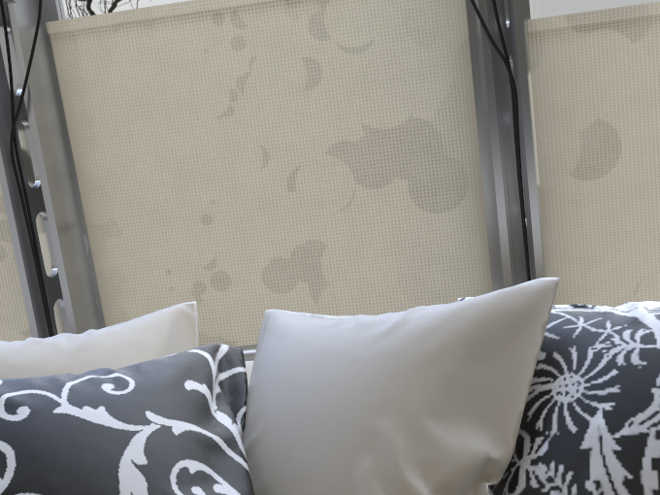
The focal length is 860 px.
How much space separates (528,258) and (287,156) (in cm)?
80

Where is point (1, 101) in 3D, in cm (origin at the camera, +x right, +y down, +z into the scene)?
(-100, -44, 258)

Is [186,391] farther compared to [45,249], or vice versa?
[45,249]

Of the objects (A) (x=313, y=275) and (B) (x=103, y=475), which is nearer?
(B) (x=103, y=475)

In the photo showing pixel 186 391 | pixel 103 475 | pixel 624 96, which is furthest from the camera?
pixel 624 96

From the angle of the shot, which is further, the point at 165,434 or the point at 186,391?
the point at 186,391

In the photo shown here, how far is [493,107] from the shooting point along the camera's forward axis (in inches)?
97.1

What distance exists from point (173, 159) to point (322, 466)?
1.74 metres

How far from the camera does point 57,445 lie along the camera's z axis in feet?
3.57

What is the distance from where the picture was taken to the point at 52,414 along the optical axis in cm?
113

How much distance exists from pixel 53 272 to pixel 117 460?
1.87m

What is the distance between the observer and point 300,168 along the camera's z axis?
2712 millimetres

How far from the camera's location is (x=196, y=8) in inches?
103

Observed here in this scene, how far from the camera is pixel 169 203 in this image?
278 cm

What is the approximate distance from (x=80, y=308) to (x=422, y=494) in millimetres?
1926

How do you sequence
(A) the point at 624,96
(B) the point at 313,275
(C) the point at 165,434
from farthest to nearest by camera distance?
1. (B) the point at 313,275
2. (A) the point at 624,96
3. (C) the point at 165,434

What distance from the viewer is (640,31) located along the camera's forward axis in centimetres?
252

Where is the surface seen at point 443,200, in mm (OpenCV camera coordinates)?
(352, -147, 2692)

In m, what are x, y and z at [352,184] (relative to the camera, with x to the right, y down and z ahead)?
(0.07, -0.20, 2.71)

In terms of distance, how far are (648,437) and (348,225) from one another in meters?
1.70

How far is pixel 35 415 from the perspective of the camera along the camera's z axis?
112 cm

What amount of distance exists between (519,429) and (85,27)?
2009mm

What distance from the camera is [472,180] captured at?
2.67 metres
